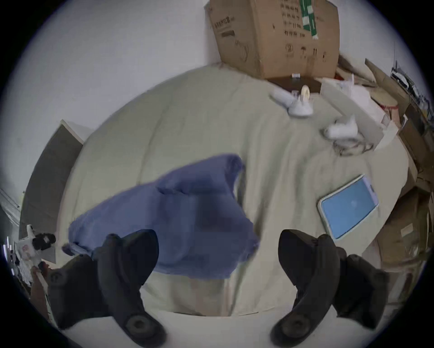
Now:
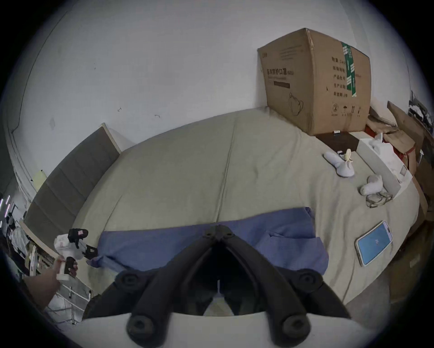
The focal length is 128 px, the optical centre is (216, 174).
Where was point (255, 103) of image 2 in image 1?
[206, 61]
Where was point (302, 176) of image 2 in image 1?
[236, 119]
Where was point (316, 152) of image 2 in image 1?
[262, 93]
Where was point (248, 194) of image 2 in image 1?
[169, 150]
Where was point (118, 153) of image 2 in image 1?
[81, 144]
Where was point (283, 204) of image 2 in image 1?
[206, 154]
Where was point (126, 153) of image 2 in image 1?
[86, 141]
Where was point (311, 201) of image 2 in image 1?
[244, 146]
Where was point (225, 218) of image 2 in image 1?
[146, 179]
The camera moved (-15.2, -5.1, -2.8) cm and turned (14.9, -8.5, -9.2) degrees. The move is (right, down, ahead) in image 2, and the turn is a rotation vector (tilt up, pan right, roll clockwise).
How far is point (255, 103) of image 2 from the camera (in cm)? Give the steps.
Same point in image 1: (206, 61)
Lens distortion: too large to triangulate
Depth: about 94.5 cm
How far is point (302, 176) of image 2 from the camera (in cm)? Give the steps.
Same point in image 1: (236, 119)
Lens distortion: too large to triangulate
Depth: about 33.7 cm
